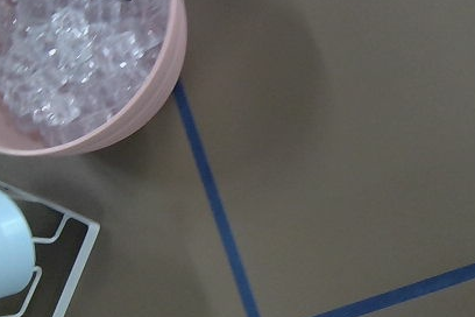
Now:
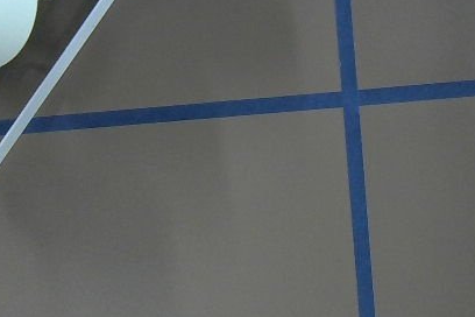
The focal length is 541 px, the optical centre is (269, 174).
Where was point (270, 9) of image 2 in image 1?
[184, 283]
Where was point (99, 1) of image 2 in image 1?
[56, 310]
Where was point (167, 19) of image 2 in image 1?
[109, 309]
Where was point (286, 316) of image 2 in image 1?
out of view
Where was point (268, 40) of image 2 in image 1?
[187, 307]
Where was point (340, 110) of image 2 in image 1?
out of view
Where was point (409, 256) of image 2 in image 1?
out of view
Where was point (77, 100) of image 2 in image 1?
out of view
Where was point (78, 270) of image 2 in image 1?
out of view
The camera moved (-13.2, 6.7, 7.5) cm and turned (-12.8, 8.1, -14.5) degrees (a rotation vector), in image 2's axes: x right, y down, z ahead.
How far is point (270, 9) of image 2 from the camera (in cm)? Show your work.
Match in image 1: (184, 283)
Lens distortion: small
With the camera's turn undone = (184, 283) rotated by (12.8, -8.1, 14.5) degrees = (96, 128)
Shift in x = 96 - 270 = -174 px
Pixels from centre = 96 - 269 = -173 px
Depth = (focal length × move right - pixels from centre × move ahead) / shift = (541 × (-13.2) - (-173) × 7.5) / (-174) = (-7141.2 - (-1297.5)) / (-174) = -5843.7 / (-174) = 33.6 cm
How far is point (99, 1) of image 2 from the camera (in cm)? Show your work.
Match in image 1: (56, 310)
Lens distortion: small
With the camera's turn undone = (56, 310) rotated by (12.8, -8.1, 14.5) degrees = (-46, 123)
Shift in x = -46 - 99 = -145 px
Pixels from centre = -46 - 269 = -315 px
Depth = (focal length × move right - pixels from centre × move ahead) / shift = (541 × (-13.2) - (-315) × 7.5) / (-145) = (-7141.2 - (-2362.5)) / (-145) = -4778.7 / (-145) = 33.0 cm
